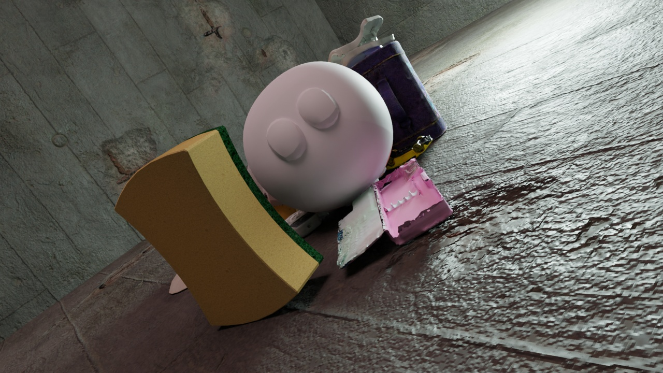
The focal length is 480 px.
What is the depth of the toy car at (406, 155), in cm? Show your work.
Opposite edges: (387, 164), (433, 138)
Physical span across the view: about 9.9 cm
Span in pixels = sqrt((433 - 387)^2 + (164 - 138)^2) = 53 px
Distance = focal length * physical span / span in pixels = 480 * 9.9 / 53 = 89.7 cm
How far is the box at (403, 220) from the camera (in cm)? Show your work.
Opposite edges: (337, 263), (442, 195)
Physical span across the view: about 18.0 cm
Span in pixels = sqrt((442 - 337)^2 + (263 - 195)^2) = 125 px
Distance = focal length * physical span / span in pixels = 480 * 18.0 / 125 = 69.1 cm
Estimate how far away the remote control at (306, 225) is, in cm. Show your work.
Opposite edges: (295, 232), (318, 213)
Physical span across the view: about 5.6 cm
Span in pixels = sqrt((318 - 295)^2 + (232 - 213)^2) = 30 px
Distance = focal length * physical span / span in pixels = 480 * 5.6 / 30 = 89.6 cm
